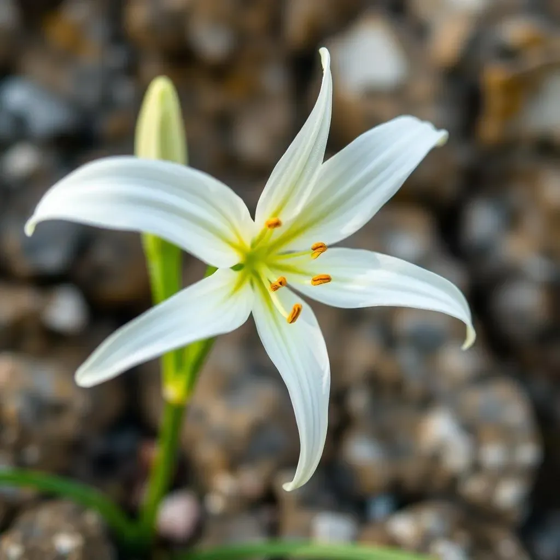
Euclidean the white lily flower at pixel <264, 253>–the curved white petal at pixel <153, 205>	1.0 inches
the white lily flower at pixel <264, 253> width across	2.8 inches
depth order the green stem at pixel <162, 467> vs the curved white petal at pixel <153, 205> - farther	the green stem
